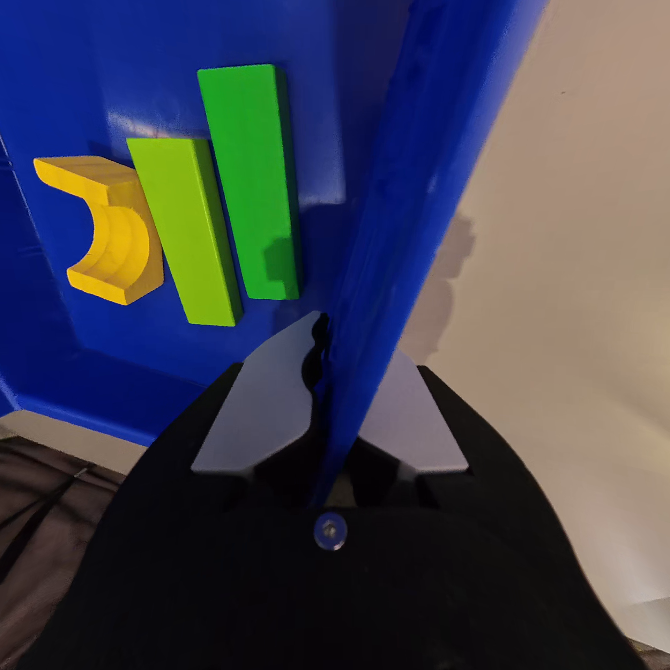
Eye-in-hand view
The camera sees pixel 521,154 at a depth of 0.11 m.
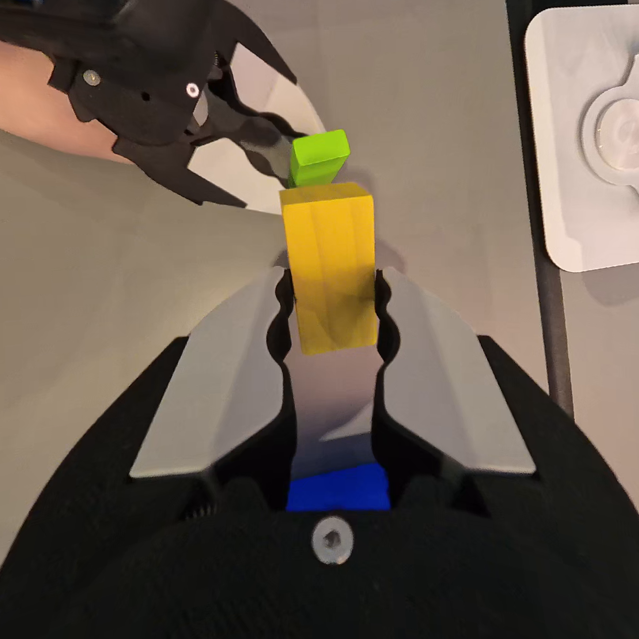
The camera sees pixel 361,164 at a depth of 0.28 m.
